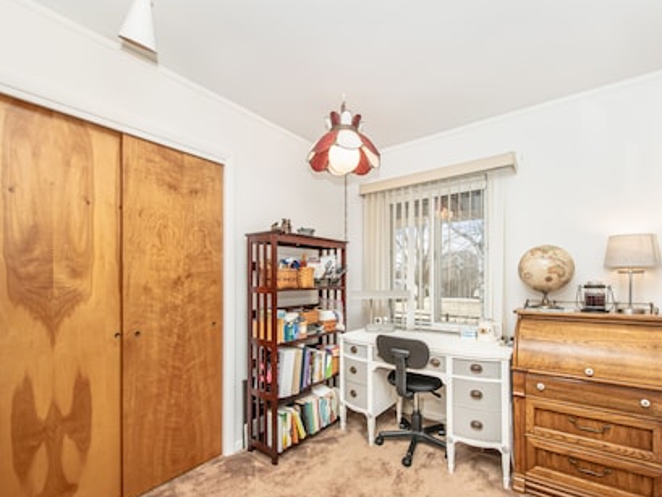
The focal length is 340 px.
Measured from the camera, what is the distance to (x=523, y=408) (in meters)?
1.80

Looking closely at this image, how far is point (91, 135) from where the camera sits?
202cm

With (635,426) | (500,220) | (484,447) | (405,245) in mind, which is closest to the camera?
(635,426)

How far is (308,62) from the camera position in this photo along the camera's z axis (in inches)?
84.9

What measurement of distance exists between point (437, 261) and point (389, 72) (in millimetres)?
1530

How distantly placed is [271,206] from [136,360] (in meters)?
1.47

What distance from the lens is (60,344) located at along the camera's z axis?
5.95 feet

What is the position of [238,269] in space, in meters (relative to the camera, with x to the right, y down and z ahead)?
(-0.66, 0.18, 2.60)

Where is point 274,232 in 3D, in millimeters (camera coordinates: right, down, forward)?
(-372, -90, 2441)

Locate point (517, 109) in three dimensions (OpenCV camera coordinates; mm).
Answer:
(1455, -1046, 2560)

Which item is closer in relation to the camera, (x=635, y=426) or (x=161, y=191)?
(x=635, y=426)

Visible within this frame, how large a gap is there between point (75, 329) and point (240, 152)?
5.11 feet

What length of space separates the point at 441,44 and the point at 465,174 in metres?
1.07

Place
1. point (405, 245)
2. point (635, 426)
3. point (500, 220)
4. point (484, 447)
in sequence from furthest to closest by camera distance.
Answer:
point (405, 245) → point (500, 220) → point (484, 447) → point (635, 426)

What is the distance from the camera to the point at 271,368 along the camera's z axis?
2.33 metres

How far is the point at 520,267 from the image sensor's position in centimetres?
226

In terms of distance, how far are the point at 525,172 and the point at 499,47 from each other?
3.18 ft

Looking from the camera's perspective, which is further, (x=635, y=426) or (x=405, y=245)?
(x=405, y=245)

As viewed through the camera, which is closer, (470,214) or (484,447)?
(484,447)

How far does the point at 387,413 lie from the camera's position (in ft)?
9.70

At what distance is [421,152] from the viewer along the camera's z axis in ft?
10.3

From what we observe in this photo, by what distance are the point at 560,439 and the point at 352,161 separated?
1974mm

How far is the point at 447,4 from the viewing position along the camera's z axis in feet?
5.46
